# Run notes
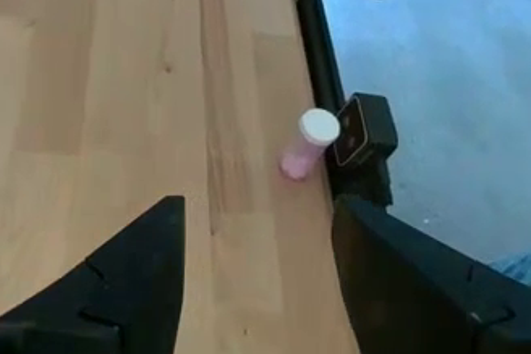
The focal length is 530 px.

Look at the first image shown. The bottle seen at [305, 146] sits 0.264 metres from the gripper's fingertips.
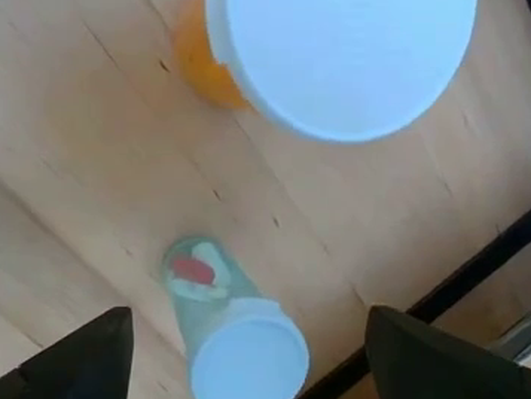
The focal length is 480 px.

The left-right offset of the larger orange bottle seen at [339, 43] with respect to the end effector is 0.012 metres to the right.
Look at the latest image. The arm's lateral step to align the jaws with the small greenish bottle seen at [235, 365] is 0.003 metres to the left.
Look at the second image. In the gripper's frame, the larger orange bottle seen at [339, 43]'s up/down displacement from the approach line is 0.060 metres up.
